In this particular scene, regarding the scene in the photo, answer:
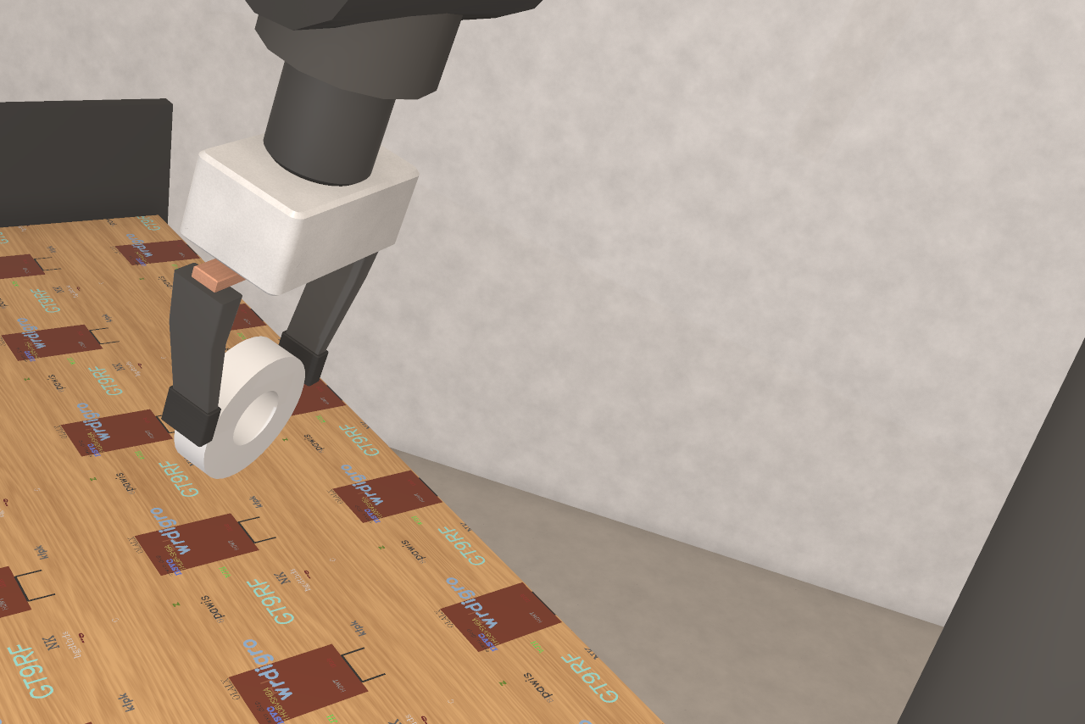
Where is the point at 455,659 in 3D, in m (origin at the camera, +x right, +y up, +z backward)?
(-0.061, -0.209, -0.862)

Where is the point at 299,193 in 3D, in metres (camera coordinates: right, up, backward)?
(-0.100, 0.069, -0.503)

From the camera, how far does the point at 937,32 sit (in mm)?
2106

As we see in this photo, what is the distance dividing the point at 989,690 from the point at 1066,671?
2.5 cm

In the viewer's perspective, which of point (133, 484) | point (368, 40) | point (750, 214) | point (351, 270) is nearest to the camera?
point (368, 40)

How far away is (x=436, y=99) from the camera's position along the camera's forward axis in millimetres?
2416

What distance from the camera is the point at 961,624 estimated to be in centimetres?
35.3

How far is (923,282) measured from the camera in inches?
89.98

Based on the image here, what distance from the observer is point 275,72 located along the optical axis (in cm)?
249.2

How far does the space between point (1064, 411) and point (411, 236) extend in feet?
7.50

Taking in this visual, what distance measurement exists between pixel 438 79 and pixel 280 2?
0.08 metres

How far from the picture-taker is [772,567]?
262.3 cm

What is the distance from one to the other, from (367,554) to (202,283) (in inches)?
18.64

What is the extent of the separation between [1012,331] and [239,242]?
79.90 inches

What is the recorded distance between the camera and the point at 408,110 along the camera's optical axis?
244.3 cm

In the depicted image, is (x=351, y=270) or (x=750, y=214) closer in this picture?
(x=351, y=270)

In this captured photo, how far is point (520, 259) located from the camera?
2503mm

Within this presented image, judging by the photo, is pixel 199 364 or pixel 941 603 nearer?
pixel 199 364

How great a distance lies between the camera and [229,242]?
1.671 ft

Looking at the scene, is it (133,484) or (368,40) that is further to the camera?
(133,484)

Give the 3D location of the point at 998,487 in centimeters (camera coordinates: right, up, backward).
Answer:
(89.3, -24.7, -240.5)

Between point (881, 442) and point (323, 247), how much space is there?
207.5 cm

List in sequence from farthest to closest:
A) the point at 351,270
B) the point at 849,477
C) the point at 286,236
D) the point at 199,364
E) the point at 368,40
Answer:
the point at 849,477, the point at 351,270, the point at 199,364, the point at 286,236, the point at 368,40
